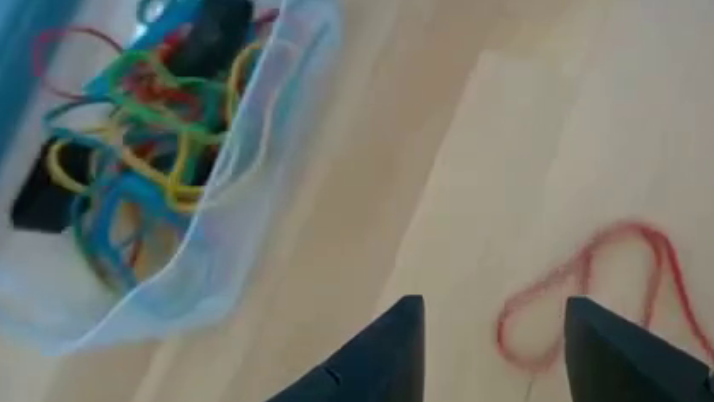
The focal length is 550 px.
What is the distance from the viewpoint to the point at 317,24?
28.1 centimetres

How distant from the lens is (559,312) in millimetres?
214

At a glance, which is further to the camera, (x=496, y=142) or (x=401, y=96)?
(x=401, y=96)

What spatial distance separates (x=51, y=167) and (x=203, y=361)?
118 millimetres

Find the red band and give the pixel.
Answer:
[610,281]

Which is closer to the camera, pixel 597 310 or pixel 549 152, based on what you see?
pixel 597 310

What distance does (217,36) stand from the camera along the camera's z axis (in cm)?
27.3

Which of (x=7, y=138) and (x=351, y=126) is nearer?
(x=351, y=126)

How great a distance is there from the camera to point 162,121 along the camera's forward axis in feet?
0.869

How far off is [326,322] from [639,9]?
0.646ft

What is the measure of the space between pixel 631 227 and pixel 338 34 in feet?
0.545

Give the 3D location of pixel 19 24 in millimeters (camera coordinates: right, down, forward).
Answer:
(-186, -98, 336)

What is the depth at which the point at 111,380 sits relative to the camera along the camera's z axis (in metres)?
0.277

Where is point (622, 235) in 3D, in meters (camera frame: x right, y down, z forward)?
(0.108, 0.014, 0.213)

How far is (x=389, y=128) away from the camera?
260mm

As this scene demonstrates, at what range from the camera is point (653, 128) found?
0.718ft

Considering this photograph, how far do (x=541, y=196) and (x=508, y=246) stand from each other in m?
0.025

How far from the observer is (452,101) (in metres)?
0.253
